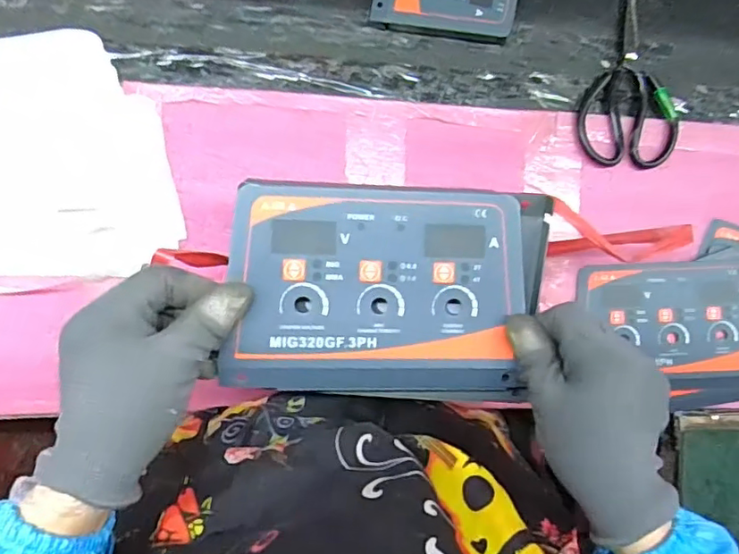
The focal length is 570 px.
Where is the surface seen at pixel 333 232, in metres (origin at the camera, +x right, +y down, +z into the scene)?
(-0.022, -0.027, 0.357)

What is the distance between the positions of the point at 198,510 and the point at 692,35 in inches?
23.74

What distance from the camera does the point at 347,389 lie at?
0.38 meters

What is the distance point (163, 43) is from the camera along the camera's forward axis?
0.52 m

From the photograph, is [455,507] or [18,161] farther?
[18,161]

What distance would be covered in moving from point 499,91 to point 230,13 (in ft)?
0.83

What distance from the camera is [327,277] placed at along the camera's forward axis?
1.179ft

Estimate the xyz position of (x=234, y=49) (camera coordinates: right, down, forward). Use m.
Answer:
(-0.119, -0.202, 0.521)

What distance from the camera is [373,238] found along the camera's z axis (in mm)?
359

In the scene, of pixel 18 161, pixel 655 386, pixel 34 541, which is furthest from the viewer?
pixel 18 161

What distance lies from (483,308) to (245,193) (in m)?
0.17

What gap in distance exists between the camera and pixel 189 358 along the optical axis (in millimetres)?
327

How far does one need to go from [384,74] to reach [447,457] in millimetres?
360

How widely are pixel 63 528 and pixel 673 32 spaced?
634 millimetres

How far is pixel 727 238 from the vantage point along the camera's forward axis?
55.3 centimetres

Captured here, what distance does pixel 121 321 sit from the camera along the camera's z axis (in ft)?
1.03

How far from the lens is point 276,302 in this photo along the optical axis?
0.36 m

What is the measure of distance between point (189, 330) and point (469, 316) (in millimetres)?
168

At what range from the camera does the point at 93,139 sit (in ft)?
1.64

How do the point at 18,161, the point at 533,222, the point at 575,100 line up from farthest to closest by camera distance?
the point at 575,100 > the point at 18,161 > the point at 533,222

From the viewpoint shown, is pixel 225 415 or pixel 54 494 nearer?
pixel 54 494

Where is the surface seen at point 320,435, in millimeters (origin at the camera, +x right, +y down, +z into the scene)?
(-30, 98, 358)
